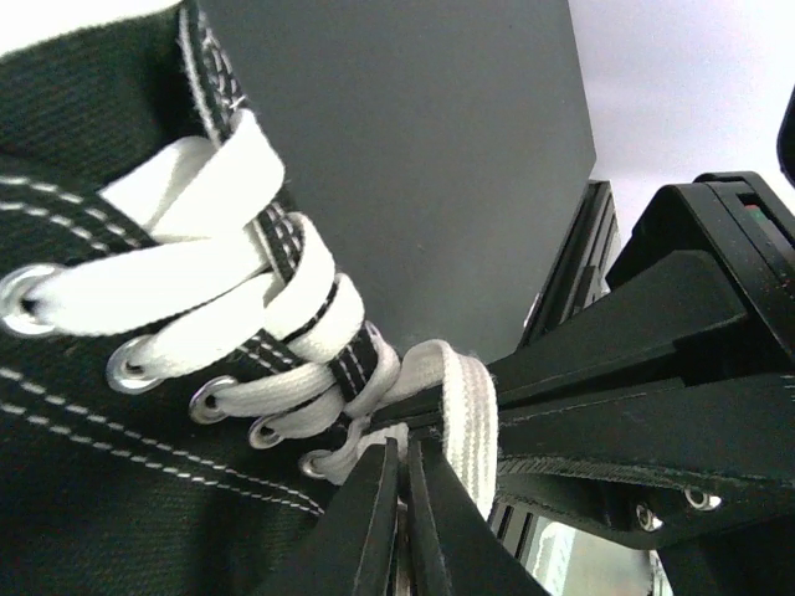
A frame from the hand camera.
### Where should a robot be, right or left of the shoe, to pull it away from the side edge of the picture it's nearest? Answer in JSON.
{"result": "right"}

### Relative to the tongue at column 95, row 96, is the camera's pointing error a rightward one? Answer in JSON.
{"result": "yes"}

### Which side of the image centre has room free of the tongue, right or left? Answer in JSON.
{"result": "right"}

